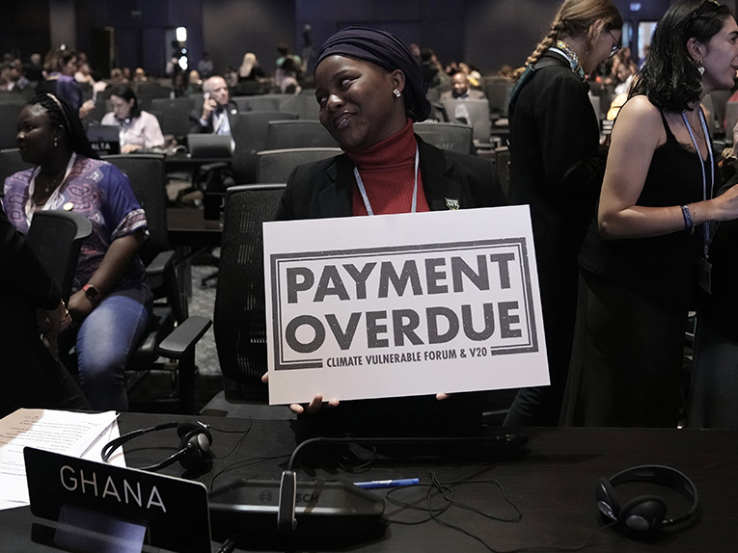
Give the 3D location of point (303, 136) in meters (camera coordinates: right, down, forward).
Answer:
(-0.32, -0.68, 4.05)

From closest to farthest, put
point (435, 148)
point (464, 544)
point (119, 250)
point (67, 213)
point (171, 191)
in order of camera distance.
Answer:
point (464, 544)
point (435, 148)
point (67, 213)
point (119, 250)
point (171, 191)

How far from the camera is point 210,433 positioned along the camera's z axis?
1.45m

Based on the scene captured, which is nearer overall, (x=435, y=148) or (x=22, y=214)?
(x=435, y=148)

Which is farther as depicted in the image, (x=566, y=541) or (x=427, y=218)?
(x=427, y=218)

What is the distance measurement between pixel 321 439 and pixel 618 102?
1.99 metres

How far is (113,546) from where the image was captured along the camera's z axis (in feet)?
3.68

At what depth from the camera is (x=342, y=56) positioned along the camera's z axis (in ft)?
4.88

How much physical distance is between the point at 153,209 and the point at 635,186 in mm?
1863

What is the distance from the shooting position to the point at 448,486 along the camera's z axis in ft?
4.20

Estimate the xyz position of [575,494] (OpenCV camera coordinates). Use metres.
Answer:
(0.30, 0.32, 1.25)

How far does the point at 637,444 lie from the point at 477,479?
0.30 m

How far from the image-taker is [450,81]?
11046 millimetres

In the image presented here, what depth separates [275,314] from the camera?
1325 mm

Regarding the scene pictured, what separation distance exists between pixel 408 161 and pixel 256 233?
2.41 feet

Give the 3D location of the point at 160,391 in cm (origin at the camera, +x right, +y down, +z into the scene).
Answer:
(-93, 51, 375)

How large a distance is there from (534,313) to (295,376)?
1.27ft

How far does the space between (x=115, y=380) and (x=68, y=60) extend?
864cm

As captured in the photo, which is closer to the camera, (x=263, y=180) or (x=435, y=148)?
(x=435, y=148)

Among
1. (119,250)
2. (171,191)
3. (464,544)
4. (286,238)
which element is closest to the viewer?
(464,544)

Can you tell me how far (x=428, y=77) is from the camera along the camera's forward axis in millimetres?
9107

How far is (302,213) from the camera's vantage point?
1.61 meters

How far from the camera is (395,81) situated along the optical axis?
1.55 meters
